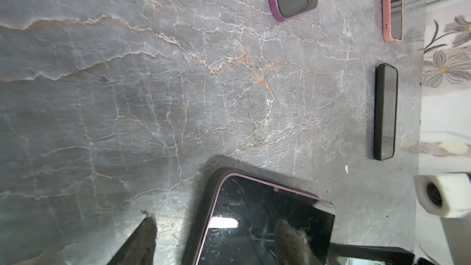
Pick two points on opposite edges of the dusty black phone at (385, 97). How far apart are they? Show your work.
Physical size ≈ 14.9 cm
Endpoints: (384, 159), (387, 63)
Size in the image = √((387 - 384)² + (159 - 63)²) = 96 px
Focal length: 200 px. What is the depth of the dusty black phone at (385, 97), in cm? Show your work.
Distance from the camera = focal length · physical size / size in the image = 200 · 14.9 / 96 = 31.0 cm
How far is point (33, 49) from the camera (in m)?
0.086
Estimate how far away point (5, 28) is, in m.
0.082
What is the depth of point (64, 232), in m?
0.093
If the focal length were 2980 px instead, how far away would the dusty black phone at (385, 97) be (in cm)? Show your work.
Distance from the camera = focal length · physical size / size in the image = 2980 · 14.9 / 96 = 462.5 cm
